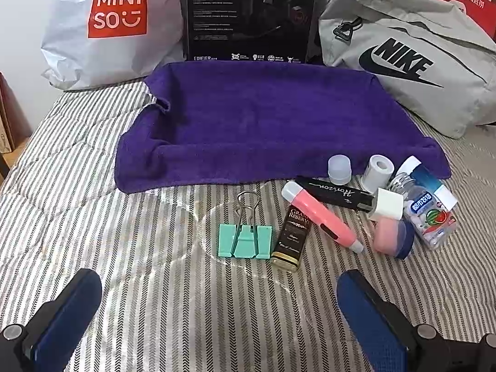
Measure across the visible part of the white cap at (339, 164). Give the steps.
Real span ≈ 2.9 cm
Endpoints: (339, 154), (339, 185)
Span in the image = 185 - 154 = 31 px
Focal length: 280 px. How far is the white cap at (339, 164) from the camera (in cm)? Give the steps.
Distance from the camera = focal length * real span / span in the image = 280 * 2.9 / 31 = 26.2 cm
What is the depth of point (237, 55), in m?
0.45
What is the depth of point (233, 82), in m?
0.40
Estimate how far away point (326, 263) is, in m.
0.21
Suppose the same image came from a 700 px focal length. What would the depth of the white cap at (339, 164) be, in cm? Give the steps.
Distance from the camera = focal length * real span / span in the image = 700 * 2.9 / 31 = 65.5 cm
